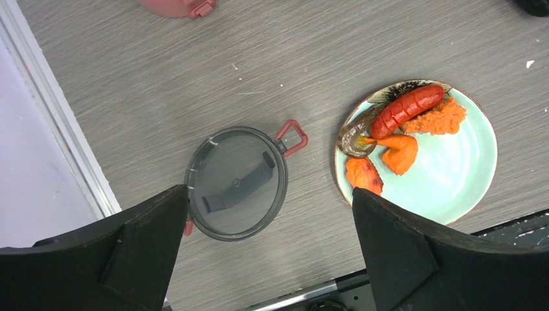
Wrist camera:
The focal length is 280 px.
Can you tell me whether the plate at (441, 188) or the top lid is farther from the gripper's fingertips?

The plate.

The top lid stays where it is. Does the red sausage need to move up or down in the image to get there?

Down.

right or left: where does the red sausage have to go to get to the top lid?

Left.

